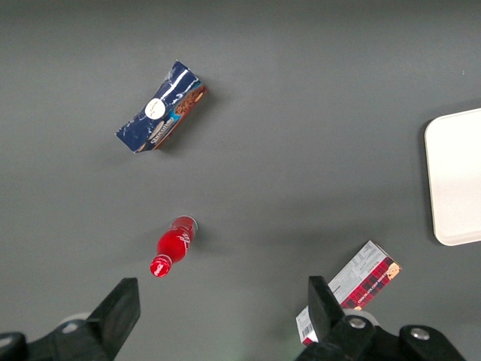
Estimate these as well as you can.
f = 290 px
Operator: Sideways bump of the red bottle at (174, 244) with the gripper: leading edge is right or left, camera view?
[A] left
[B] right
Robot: A
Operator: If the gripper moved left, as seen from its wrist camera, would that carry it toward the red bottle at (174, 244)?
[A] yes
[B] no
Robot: A
